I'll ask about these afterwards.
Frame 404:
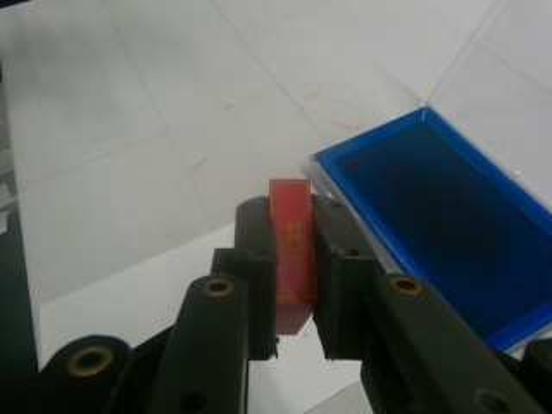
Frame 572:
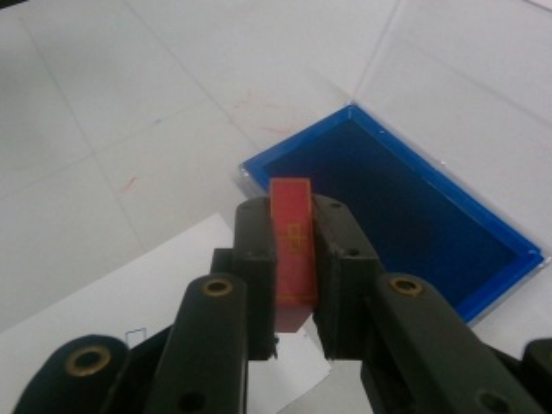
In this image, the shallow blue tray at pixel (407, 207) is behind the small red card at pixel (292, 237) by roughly 10 cm.
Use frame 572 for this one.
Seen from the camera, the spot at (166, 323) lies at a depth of 18 cm.
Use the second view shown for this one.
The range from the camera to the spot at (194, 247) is 20 cm.
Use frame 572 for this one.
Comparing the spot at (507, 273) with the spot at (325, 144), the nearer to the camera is the spot at (507, 273).
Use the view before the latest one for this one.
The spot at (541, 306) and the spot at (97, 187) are 25 cm apart.
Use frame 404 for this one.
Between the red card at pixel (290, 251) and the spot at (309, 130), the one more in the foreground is the red card at pixel (290, 251).
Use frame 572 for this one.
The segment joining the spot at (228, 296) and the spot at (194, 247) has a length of 14 cm.
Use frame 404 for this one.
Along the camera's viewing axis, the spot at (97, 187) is 24 cm out.
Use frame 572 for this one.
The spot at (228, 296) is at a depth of 7 cm.
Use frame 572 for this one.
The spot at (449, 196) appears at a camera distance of 20 cm.
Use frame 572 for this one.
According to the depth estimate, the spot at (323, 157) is 22 cm from the camera.
